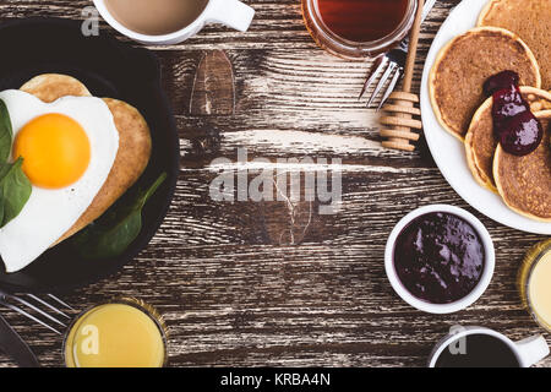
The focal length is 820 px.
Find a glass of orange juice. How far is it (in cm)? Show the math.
Pixel: (116, 336)
Endpoints: (64, 342), (165, 332)
Size in pixels = sqrt((165 - 64)^2 + (342 - 332)^2) = 101 px
Real size ≈ 7.3 cm
Depth = focal length * real size / size in pixels = 820 * 7.3 / 101 = 59.3 cm
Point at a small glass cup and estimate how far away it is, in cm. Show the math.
Pixel: (115, 301)
Endpoints: (64, 339), (162, 316)
Size in pixels = sqrt((162 - 64)^2 + (339 - 316)^2) = 101 px
Real size ≈ 7.2 cm
Depth = focal length * real size / size in pixels = 820 * 7.2 / 101 = 58.5 cm
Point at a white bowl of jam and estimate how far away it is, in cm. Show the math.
Pixel: (440, 259)
Endpoints: (385, 251), (494, 267)
Size in pixels = sqrt((494 - 385)^2 + (267 - 251)^2) = 110 px
Real size ≈ 7.6 cm
Depth = focal length * real size / size in pixels = 820 * 7.6 / 110 = 56.7 cm
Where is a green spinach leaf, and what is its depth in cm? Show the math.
Pixel: (115, 228)
Endpoints: (82, 256), (165, 178)
Size in pixels = sqrt((165 - 82)^2 + (256 - 178)^2) = 114 px
Real size ≈ 7.8 cm
Depth = focal length * real size / size in pixels = 820 * 7.8 / 114 = 56.1 cm
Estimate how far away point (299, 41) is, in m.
0.592
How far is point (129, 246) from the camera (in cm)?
55.5
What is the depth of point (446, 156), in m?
0.582
